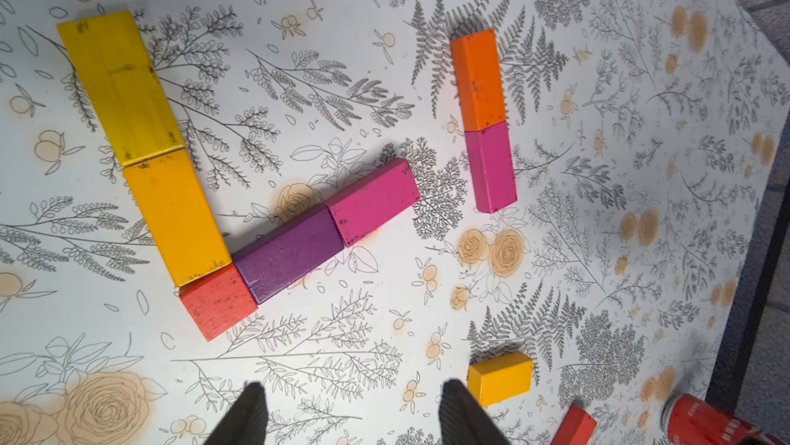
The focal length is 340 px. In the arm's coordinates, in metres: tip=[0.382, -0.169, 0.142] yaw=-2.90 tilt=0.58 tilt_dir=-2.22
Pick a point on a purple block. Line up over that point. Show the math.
Purple block: at (295, 248)
Spot straight below the gripper: (262, 277)
Error right in the picture ≈ 0.019 m
Error up in the picture ≈ 0.014 m
Picture right, in the arm's axes = (cos(yaw), sin(yaw)) = (cos(-2.90), sin(-2.90)) = (-0.971, -0.239)
Picture up, in the arm's axes = (-sin(yaw), cos(yaw)) = (0.239, -0.971)
Move = error right * picture right + error up * picture up = 0.019 * (-0.971, -0.239) + 0.014 * (0.239, -0.971) = (-0.015, -0.018) m
New position = tip + move = (0.382, -0.169) + (-0.015, -0.018) = (0.367, -0.187) m
Distance to move = sqrt((-0.015)^2 + (-0.018)^2) = 0.023 m
Already lined up (within 0.02 m)? 0.023 >= 0.02, so no
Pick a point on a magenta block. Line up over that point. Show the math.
Magenta block: at (487, 144)
Spot straight below the gripper: (262, 277)
Error right in the picture ≈ 0.162 m
Error up in the picture ≈ 0.071 m
Picture right, in the arm's axes = (cos(yaw), sin(yaw)) = (cos(-2.90), sin(-2.90)) = (-0.971, -0.239)
Picture up, in the arm's axes = (-sin(yaw), cos(yaw)) = (0.239, -0.971)
Move = error right * picture right + error up * picture up = 0.162 * (-0.971, -0.239) + 0.071 * (0.239, -0.971) = (-0.140, -0.108) m
New position = tip + move = (0.382, -0.169) + (-0.140, -0.108) = (0.242, -0.277) m
Distance to move = sqrt((-0.140)^2 + (-0.108)^2) = 0.177 m
Already lined up (within 0.02 m)? 0.177 >= 0.02, so no
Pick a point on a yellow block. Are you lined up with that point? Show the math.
Yellow block: at (103, 41)
Spot straight below the gripper: (262, 277)
Error right in the picture ≈ -0.066 m
Error up in the picture ≈ 0.110 m
Picture right, in the arm's axes = (cos(yaw), sin(yaw)) = (cos(-2.90), sin(-2.90)) = (-0.971, -0.239)
Picture up, in the arm's axes = (-sin(yaw), cos(yaw)) = (0.239, -0.971)
Move = error right * picture right + error up * picture up = -0.066 * (-0.971, -0.239) + 0.110 * (0.239, -0.971) = (0.090, -0.091) m
New position = tip + move = (0.382, -0.169) + (0.090, -0.091) = (0.472, -0.260) m
Distance to move = sqrt(0.090^2 + (-0.091)^2) = 0.128 m
Lined up (within 0.02 m)? 0.128 >= 0.02, so no
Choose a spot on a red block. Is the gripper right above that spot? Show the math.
Red block: at (575, 433)
Spot straight below the gripper: (262, 277)
Error right in the picture ≈ 0.308 m
Error up in the picture ≈ -0.200 m
Picture right, in the arm's axes = (cos(yaw), sin(yaw)) = (cos(-2.90), sin(-2.90)) = (-0.971, -0.239)
Picture up, in the arm's axes = (-sin(yaw), cos(yaw)) = (0.239, -0.971)
Move = error right * picture right + error up * picture up = 0.308 * (-0.971, -0.239) + (-0.200) * (0.239, -0.971) = (-0.347, 0.121) m
New position = tip + move = (0.382, -0.169) + (-0.347, 0.121) = (0.035, -0.048) m
Distance to move = sqrt((-0.347)^2 + 0.121^2) = 0.367 m
Lined up (within 0.02 m)? 0.367 >= 0.02, so no
